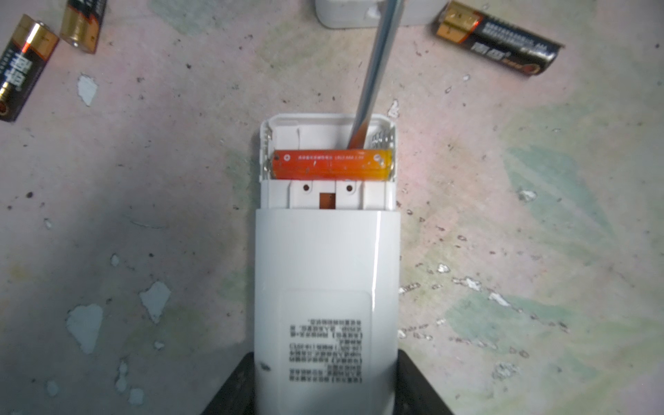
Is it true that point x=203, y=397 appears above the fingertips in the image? no
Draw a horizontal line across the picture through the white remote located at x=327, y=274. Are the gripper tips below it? yes
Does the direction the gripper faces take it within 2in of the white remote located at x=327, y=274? yes
